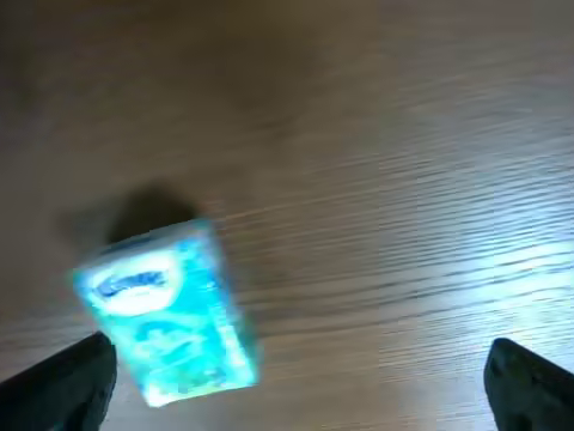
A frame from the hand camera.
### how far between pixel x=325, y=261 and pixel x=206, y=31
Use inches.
Around 4.0 inches, point to point.

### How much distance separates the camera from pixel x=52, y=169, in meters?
Roughly 0.162 meters.

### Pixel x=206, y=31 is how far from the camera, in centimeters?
Depth: 13.7 centimeters.

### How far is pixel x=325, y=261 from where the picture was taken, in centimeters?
Looks like 17.1 centimeters.

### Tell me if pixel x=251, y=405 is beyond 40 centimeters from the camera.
Nope.

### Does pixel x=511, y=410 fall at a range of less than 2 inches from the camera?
Nope.

